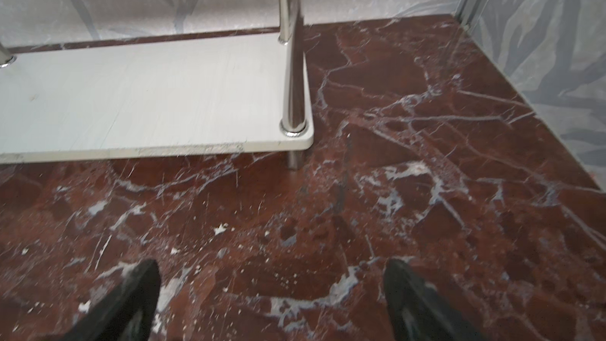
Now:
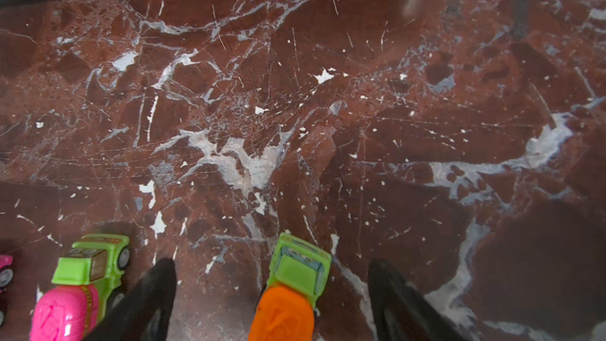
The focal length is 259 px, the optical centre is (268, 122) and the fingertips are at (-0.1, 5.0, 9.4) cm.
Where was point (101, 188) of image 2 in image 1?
[52, 305]
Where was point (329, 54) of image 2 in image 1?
[226, 214]
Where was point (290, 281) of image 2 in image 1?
out of view
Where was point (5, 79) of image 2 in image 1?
[12, 214]
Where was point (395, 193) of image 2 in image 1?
[246, 320]
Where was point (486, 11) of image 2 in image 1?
[322, 193]
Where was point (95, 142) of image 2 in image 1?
[59, 268]
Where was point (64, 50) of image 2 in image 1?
[59, 196]
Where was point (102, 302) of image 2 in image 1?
out of view
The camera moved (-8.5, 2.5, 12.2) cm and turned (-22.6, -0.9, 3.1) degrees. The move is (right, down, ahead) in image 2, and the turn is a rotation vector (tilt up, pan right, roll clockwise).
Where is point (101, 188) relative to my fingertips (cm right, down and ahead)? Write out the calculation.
Match in image 1: (52, 305)
Lens distortion: small
Without the rotation = (52, 305) rotated by (22.6, 0.9, -3.1) degrees = (100, 188)
Shift in x = 100 − 101 = -1 px, too small to triangulate
Depth ≈ 17.8 cm
Right of the camera ≈ -11.5 cm
Down from the camera ≈ 4.2 cm
From the fingertips = (right, down, depth) − fingertips = (-11.5, 4.2, 17.8) − (-0.1, 5.0, 9.4) = (-11.4, -0.8, 8.4) cm
Between the fingers? no
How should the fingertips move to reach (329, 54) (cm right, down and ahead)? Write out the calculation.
Match in image 1: (226, 214)
Lens distortion: small
Without the rotation = (226, 214) rotated by (22.6, 0.9, -3.1) degrees = (235, 110)
Shift in x = 235 − 329 = -94 px
Pixels from centre = 235 − 268 = -33 px
Depth = (focal length × move right − pixels from centre × move ahead) / shift = (259 × (-8.5) − (-33) × 12.2) / (-94) = (-2201.5 − (-402.6)) / (-94) = -1798.9 / (-94) = 19.1 cm
Right of the camera ≈ 4.5 cm
Down from the camera ≈ -4.7 cm
From the fingertips = (right, down, depth) − fingertips = (4.5, -4.7, 19.1) − (-0.1, 5.0, 9.4) = (4.6, -9.7, 9.7) cm
Between the fingers? no
